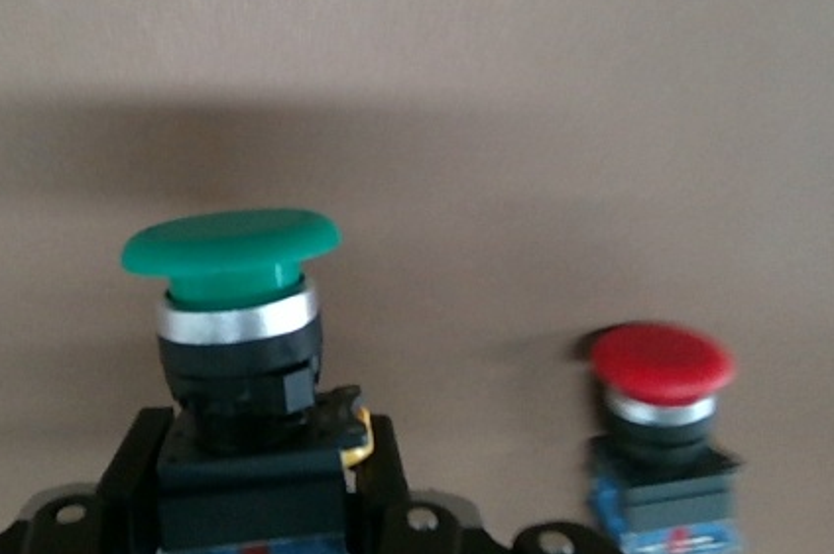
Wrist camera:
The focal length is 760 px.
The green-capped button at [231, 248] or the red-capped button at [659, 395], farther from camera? The red-capped button is the farther one.
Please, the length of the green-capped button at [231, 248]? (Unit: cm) About 3.8cm, I think.
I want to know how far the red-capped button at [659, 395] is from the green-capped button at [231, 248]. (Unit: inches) Straight line: 5.9in.
